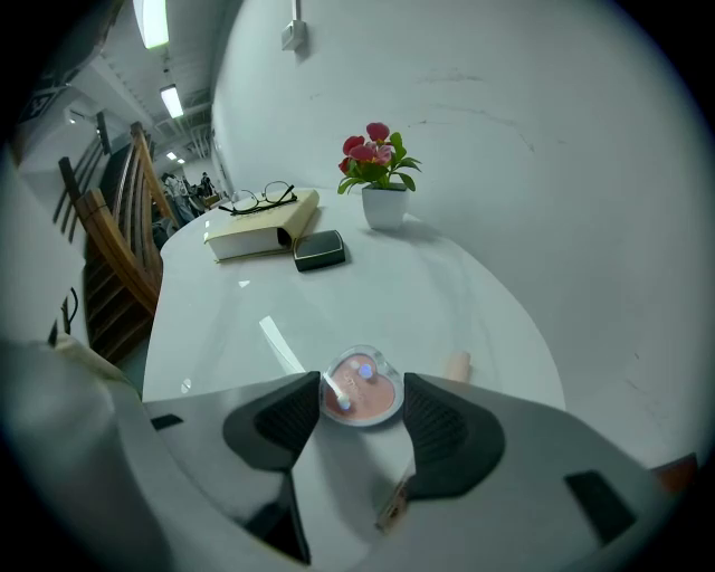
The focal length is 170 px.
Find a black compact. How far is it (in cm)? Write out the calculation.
Pixel: (320, 249)
Edges: (294, 255), (344, 245)
Span in the image = sqrt((344 - 294)**2 + (255 - 245)**2) = 51 px
Actual span ~ 6.6 cm
Distance = focal length * actual span / span in the image = 170 * 6.6 / 51 = 22.0 cm
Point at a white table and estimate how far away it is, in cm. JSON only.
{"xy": [448, 279], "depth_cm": 18.8}
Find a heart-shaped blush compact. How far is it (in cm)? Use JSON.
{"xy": [361, 394], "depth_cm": 10.3}
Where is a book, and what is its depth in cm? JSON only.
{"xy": [259, 229], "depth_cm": 21.7}
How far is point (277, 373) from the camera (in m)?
0.123
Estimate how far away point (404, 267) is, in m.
0.207
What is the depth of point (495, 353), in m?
0.119
